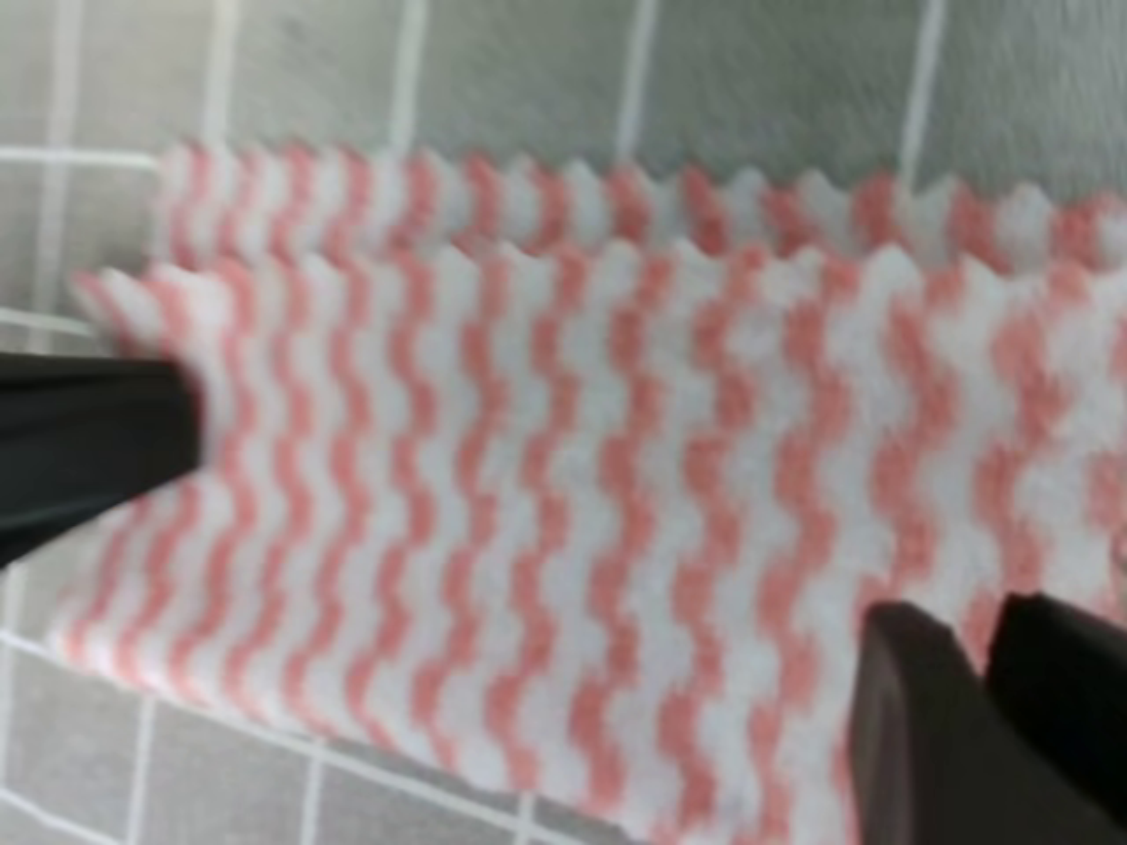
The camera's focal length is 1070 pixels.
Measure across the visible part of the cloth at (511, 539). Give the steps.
Real span ≈ 19.8 cm
Edges: (95, 533), (1108, 550)
Span in pixels = √((1108 - 95)² + (550 - 533)²) = 1013 px
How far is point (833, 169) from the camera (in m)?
0.171
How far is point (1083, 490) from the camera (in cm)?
15.6
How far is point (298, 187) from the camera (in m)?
0.217
